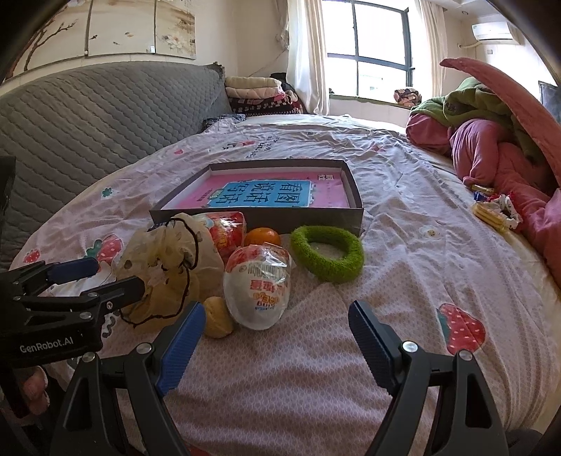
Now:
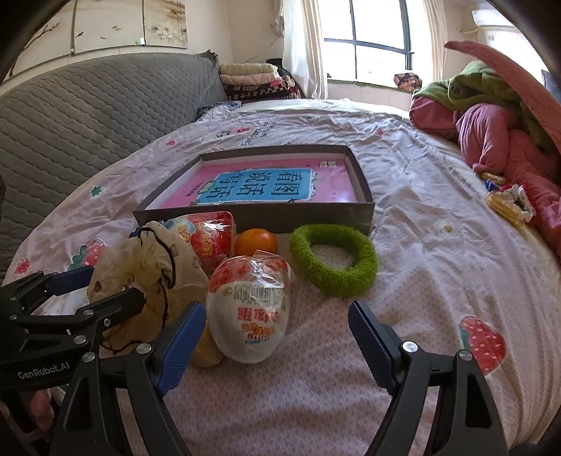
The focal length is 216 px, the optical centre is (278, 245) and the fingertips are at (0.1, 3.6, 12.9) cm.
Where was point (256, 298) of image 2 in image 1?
[266, 273]
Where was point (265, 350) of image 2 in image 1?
[271, 318]
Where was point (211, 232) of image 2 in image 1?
[227, 227]
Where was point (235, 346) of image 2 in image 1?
[246, 314]
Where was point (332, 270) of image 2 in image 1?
[325, 259]
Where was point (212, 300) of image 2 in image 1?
[228, 278]
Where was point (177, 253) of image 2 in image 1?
[201, 239]
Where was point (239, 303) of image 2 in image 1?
[252, 276]
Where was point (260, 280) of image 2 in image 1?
[268, 260]
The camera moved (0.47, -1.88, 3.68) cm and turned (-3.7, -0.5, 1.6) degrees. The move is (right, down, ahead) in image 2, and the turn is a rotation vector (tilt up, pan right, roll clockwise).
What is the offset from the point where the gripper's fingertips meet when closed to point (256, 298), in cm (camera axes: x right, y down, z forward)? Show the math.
Match in image 1: (266, 273)
Lens distortion: small
Corrected for the turn = (266, 273) rotated by (3.7, 0.5, -1.6) degrees = (269, 259)
Shift in y = 259 − 298 = -39 px
Pixels from centre = 259 − 245 = 14 px
Depth = (focal length × move down − pixels from centre × move ahead) / shift = (216 × (-1.88) − 14 × 3.68) / (-39) = (-406.08 − 51.52) / (-39) = -457.6 / (-39) = 11.7 cm
Right of the camera = (x − centre x) × depth / focal length = (256 − 278) × 11.7 / 216 = -1.2 cm
Down from the camera = (y − centre y) × depth / focal length = (298 − 245) × 11.7 / 216 = 2.9 cm
From the fingertips = (right, down, depth) − fingertips = (-1.2, 2.9, 11.7) − (0.1, 3.6, 12.9) = (-1.3, -0.7, -1.2) cm
Between the fingers? yes
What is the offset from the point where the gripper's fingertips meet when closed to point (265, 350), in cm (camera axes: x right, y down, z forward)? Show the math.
Match in image 1: (271, 318)
Lens distortion: too large to triangulate
Depth by eye ≈ 11.4 cm
Right of the camera ≈ -0.8 cm
Down from the camera ≈ 6.0 cm
From the fingertips = (right, down, depth) − fingertips = (-0.8, 6.0, 11.4) − (0.1, 3.6, 12.9) = (-0.9, 2.4, -1.5) cm
Between the fingers? no
